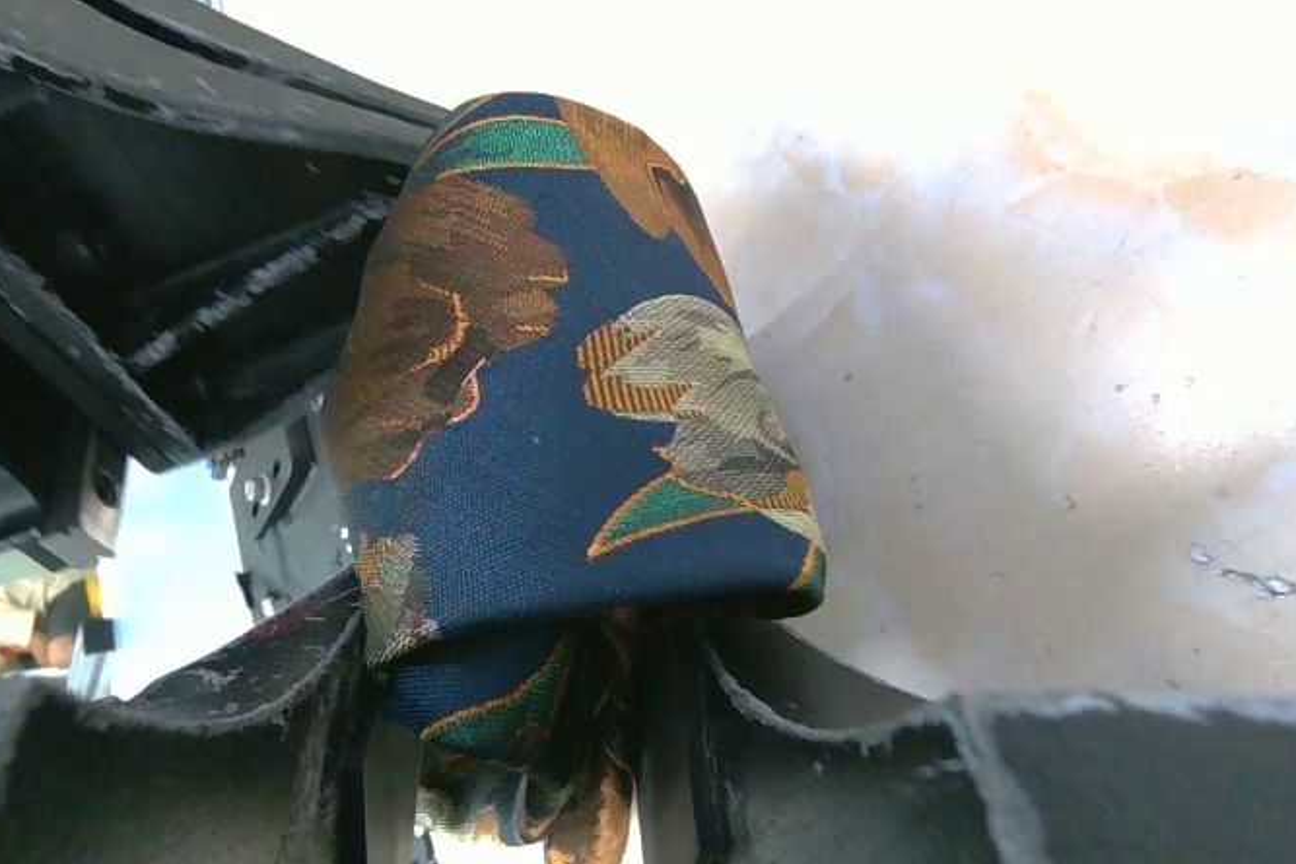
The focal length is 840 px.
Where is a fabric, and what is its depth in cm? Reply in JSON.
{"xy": [562, 463], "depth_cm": 8.4}
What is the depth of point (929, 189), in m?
0.12
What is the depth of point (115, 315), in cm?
12.6
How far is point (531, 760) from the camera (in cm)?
8.2
